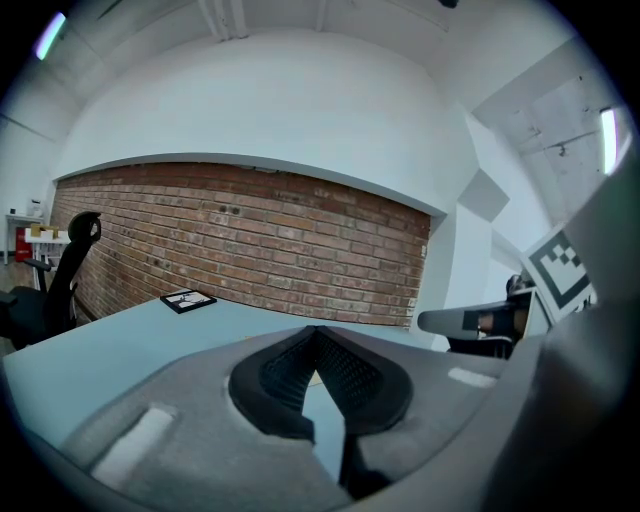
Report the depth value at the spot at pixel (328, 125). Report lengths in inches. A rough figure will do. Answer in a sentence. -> The spot at pixel (328, 125) sits about 22in away.
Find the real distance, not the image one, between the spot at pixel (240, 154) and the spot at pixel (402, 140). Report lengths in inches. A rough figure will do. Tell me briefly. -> Just about 31in.
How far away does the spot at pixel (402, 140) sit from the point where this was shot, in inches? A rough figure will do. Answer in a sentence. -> I'd estimate 24in.
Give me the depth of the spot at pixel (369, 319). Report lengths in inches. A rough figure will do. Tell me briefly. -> 30in from the camera.
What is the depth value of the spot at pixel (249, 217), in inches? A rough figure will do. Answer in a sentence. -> It's roughly 27in from the lens.
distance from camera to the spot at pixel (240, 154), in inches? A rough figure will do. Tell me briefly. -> Around 21in.
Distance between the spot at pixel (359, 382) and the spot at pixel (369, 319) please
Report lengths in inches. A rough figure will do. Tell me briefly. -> Straight line: 31in.
